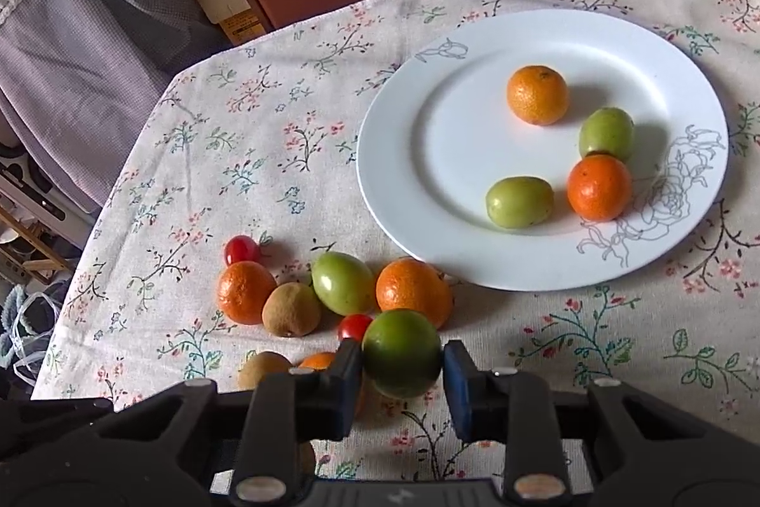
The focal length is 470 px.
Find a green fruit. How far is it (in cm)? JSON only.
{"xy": [403, 352], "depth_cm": 13.4}
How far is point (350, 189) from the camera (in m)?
0.270
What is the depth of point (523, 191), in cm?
20.3
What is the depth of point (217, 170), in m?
0.331
